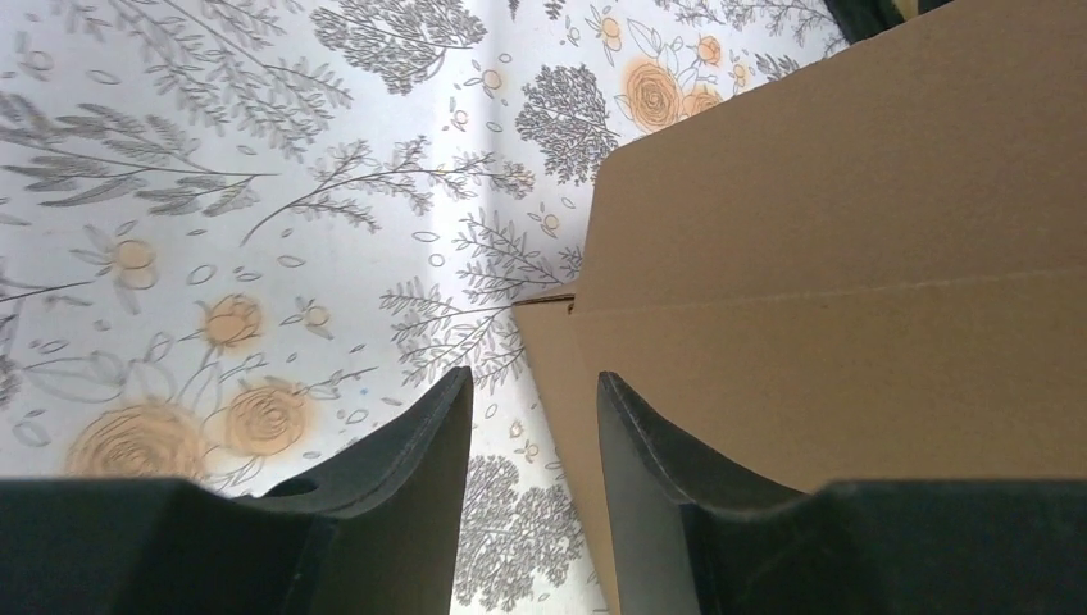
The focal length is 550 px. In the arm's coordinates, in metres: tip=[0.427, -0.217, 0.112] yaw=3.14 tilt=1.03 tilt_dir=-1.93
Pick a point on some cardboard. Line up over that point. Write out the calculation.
Cardboard: at (828, 300)
Going straight down, the gripper lands at: (421, 369)
Error right in the picture ≈ 0.041 m
Error up in the picture ≈ 0.019 m
Picture right, in the arm's axes = (cos(yaw), sin(yaw)) = (cos(3.14), sin(3.14)) = (-1.000, 0.002)
Picture up, in the arm's axes = (-sin(yaw), cos(yaw)) = (-0.002, -1.000)
Move = error right × picture right + error up × picture up = 0.041 × (-1.000, 0.002) + 0.019 × (-0.002, -1.000) = (-0.041, -0.019) m
Goal = tip + move = (0.427, -0.217) + (-0.041, -0.019) = (0.386, -0.236) m
Length of the move = √((-0.041)² + (-0.019)²) = 0.045 m
Lined up before the move (within 0.02 m)? 0.045 ≥ 0.02, so no
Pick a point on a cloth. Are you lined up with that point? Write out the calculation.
Cloth: at (300, 169)
Going straight down, the gripper lands at: (421, 369)
Error right in the picture ≈ -0.051 m
Error up in the picture ≈ 0.080 m
Picture right, in the arm's axes = (cos(yaw), sin(yaw)) = (cos(3.14), sin(3.14)) = (-1.000, 0.002)
Picture up, in the arm's axes = (-sin(yaw), cos(yaw)) = (-0.002, -1.000)
Move = error right × picture right + error up × picture up = -0.051 × (-1.000, 0.002) + 0.080 × (-0.002, -1.000) = (0.051, -0.080) m
Goal = tip + move = (0.427, -0.217) + (0.051, -0.080) = (0.478, -0.297) m
Length of the move = √(0.051² + (-0.080)²) = 0.095 m
Lined up (within 0.02 m)? 0.095 ≥ 0.02, so no
